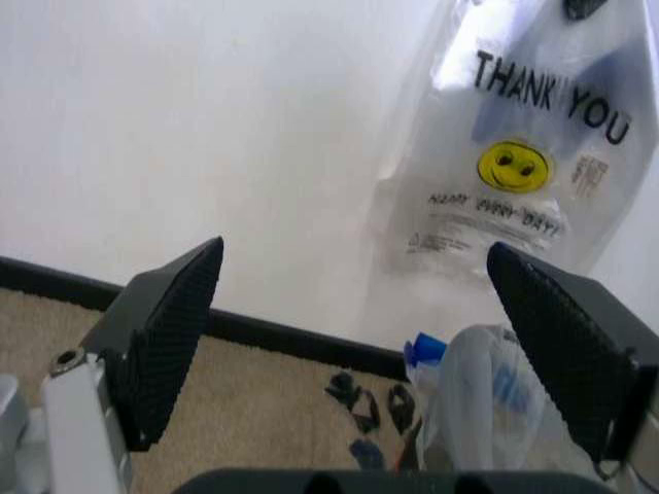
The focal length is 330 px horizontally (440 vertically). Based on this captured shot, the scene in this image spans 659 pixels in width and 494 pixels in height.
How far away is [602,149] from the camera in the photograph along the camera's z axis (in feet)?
1.40

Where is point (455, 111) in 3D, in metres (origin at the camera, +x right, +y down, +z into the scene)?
(0.154, -0.126, 0.401)

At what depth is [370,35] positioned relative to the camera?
40.4 centimetres

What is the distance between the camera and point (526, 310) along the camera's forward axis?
0.10 m

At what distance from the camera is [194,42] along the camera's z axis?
1.346 feet

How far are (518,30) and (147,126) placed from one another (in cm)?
47.5

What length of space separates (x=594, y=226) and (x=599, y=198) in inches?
1.52

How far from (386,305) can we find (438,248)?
0.386ft

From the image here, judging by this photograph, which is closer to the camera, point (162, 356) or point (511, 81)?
point (162, 356)

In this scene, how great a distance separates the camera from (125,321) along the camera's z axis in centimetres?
8.0

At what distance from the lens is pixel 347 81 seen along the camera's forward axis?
1.403 feet

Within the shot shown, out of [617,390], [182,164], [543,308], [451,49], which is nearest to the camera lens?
[617,390]

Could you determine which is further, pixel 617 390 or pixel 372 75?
pixel 372 75

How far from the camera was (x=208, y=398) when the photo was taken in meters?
0.54

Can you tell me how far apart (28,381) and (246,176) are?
39.8cm

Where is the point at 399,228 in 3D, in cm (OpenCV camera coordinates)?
(10.3, -2.4, 48.7)

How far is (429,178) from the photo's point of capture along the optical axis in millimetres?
447

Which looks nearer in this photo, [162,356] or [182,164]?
[162,356]

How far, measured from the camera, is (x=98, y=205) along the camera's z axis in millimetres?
509

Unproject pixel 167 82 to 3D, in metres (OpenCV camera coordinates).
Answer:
(-0.210, -0.165, 0.431)

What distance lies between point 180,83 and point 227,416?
375 mm

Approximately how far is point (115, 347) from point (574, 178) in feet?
1.86

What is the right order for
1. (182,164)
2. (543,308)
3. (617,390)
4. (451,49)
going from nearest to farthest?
(617,390) → (543,308) → (451,49) → (182,164)
